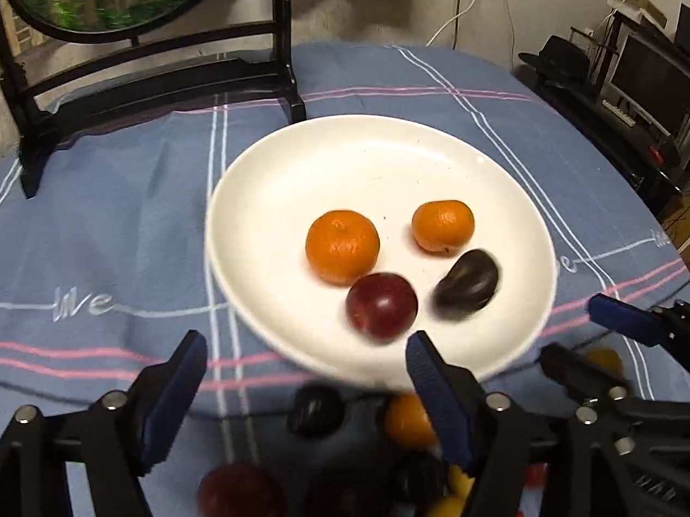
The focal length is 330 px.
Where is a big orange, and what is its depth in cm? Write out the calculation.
Position in the image: (342, 243)
Edges: (311, 267), (373, 224)
Span in pixels = √((373 - 311)² + (267 - 224)²) = 75 px
Actual span ≈ 4.5 cm
Distance from the camera = focal length × actual span / span in pixels = 330 × 4.5 / 75 = 19.8 cm
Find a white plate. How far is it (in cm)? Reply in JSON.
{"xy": [373, 165], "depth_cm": 28.8}
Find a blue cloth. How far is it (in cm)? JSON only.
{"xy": [65, 290], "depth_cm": 20.5}
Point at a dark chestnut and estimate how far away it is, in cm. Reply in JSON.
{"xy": [469, 285], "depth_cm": 17.5}
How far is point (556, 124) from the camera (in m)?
0.36
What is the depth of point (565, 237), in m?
0.24
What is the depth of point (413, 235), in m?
0.23
